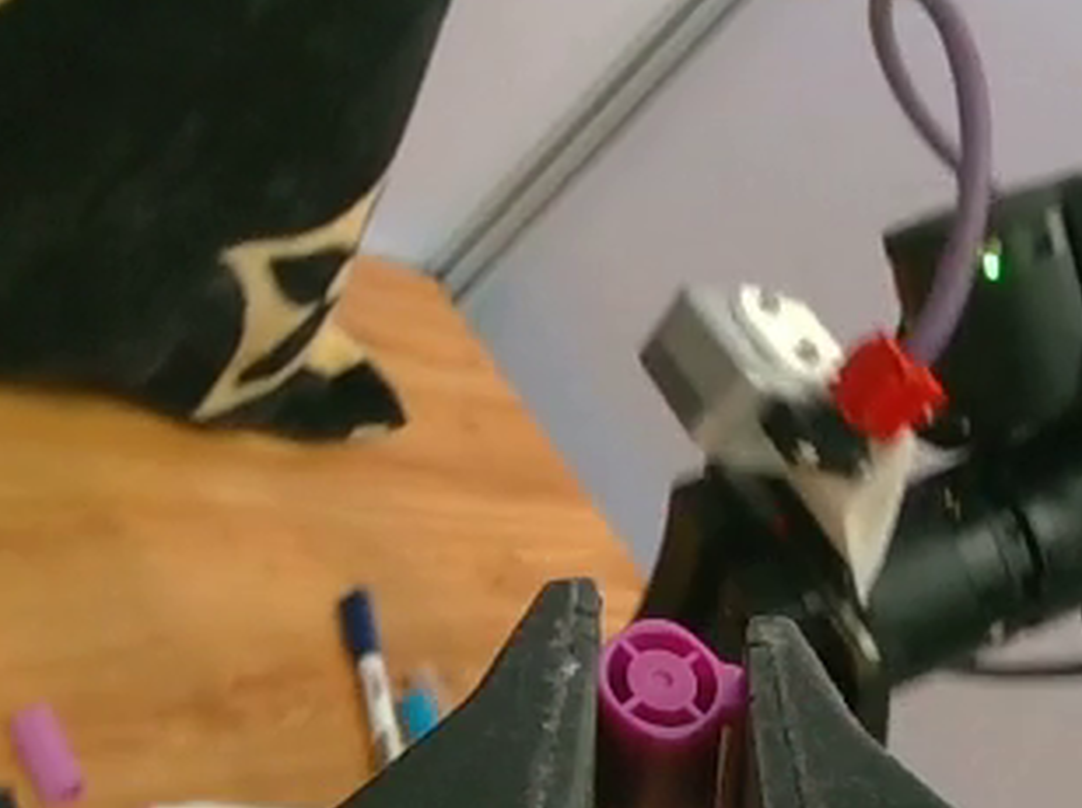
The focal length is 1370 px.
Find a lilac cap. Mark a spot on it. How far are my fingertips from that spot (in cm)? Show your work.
Where the fingertips would meet: pixel (676, 634), depth ≈ 14.9 cm
Lilac cap: pixel (43, 746), depth ≈ 41.9 cm
Forward = object depth - fingertip depth = 41.9 - 14.9 = 27.0 cm
Right of the fingertips ≈ -19.6 cm
Down from the fingertips ≈ 6.9 cm
Total distance = √(forward² + right² + down²) = √(27.0² + (-19.6)² + 6.9²) = 34.1 cm
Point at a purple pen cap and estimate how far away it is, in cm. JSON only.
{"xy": [674, 697], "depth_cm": 12.2}
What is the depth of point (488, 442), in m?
0.853
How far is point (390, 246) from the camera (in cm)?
97.9
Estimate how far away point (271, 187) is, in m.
0.527
